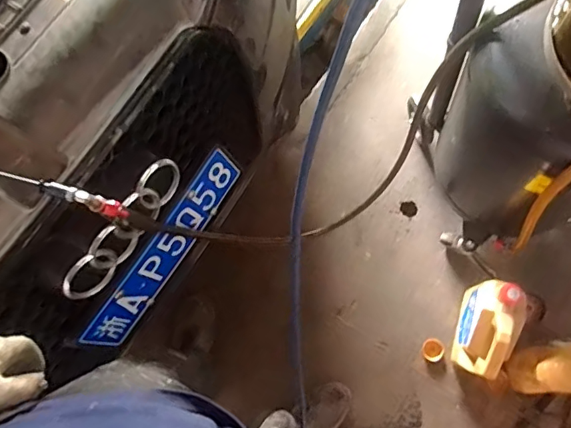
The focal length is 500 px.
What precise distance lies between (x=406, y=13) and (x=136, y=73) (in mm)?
1022

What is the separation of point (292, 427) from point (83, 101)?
63.6cm

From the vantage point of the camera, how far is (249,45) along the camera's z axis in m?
1.106

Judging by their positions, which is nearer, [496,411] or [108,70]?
[108,70]

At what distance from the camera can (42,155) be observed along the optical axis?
0.856 metres

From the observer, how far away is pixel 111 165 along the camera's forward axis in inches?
33.65

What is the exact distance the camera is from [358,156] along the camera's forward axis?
1449 mm

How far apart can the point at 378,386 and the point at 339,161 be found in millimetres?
631

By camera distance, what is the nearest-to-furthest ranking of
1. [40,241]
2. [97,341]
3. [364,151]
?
[40,241], [97,341], [364,151]

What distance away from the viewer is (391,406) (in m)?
1.258

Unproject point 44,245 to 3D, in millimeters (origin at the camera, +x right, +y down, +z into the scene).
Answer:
(-367, 46, 824)

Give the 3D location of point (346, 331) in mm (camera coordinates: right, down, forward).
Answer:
(165, 310, 1321)

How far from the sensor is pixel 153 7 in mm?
841

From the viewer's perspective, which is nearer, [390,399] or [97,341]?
[97,341]

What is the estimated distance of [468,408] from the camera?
1217 millimetres

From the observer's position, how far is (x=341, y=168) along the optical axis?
1.456 metres

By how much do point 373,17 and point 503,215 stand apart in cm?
80.5

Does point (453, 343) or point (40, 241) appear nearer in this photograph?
point (40, 241)

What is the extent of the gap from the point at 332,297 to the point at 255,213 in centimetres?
32.2

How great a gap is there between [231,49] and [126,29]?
19.0 centimetres

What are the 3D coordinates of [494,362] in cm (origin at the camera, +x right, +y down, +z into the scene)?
(43.7, 31.0, 101.0)

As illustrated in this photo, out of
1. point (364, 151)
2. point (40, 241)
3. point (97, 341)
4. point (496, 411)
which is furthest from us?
point (364, 151)

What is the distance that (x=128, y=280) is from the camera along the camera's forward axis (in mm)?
980
